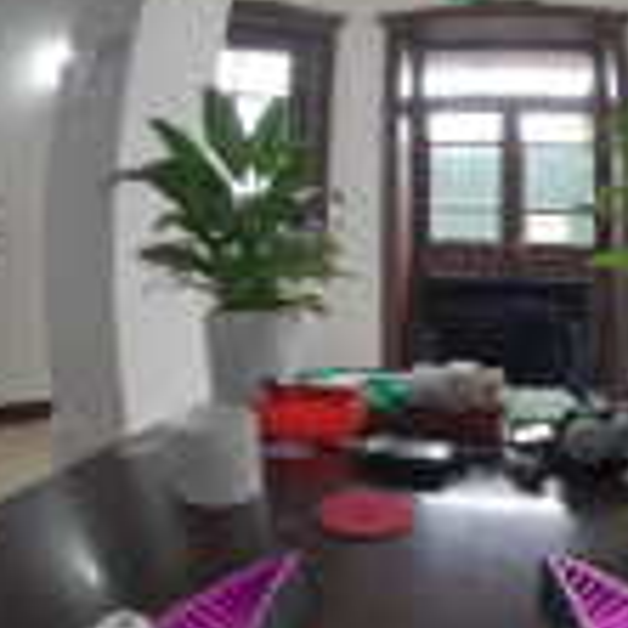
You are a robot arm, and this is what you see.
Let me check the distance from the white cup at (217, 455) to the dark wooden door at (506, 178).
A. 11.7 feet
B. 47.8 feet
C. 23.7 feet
A
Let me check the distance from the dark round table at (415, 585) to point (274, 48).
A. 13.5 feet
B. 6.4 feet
A
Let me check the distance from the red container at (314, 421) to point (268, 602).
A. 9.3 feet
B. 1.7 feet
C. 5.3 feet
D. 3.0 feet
B
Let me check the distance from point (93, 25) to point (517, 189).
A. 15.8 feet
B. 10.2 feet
B
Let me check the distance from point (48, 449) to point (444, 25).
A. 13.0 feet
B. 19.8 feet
A
